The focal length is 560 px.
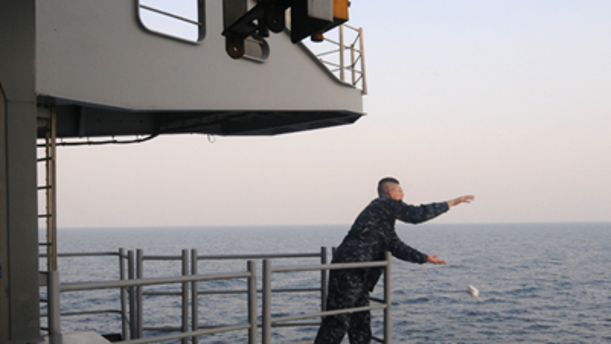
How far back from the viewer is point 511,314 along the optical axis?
33904 millimetres

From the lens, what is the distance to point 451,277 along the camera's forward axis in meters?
53.8

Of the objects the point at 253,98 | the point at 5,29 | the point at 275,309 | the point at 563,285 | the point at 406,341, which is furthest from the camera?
the point at 563,285

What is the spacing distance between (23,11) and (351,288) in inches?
157

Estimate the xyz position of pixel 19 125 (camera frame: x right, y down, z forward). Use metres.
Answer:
(-2.61, -0.42, 5.37)

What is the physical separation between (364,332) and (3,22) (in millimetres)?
4499

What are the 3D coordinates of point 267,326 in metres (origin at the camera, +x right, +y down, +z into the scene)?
(-0.28, 1.17, 4.29)

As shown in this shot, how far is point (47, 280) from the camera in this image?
322cm

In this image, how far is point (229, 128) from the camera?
10.2 m

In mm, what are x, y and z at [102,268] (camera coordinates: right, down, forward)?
(-21966, 10584, 63059)

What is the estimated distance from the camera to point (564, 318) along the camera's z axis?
32.4m

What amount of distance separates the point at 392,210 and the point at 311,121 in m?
3.79

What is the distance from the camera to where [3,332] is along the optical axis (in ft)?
17.2

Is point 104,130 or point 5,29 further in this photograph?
point 104,130

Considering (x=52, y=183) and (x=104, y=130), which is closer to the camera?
(x=52, y=183)

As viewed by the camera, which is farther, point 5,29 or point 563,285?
point 563,285

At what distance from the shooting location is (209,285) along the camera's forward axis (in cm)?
5134

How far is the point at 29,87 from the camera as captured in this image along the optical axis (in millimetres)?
5404

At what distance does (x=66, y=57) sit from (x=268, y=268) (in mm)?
3239

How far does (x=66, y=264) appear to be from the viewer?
74005 mm

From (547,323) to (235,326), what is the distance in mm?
31283

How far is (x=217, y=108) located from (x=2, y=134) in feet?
8.05

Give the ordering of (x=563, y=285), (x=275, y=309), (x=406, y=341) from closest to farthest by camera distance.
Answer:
(x=406, y=341)
(x=275, y=309)
(x=563, y=285)
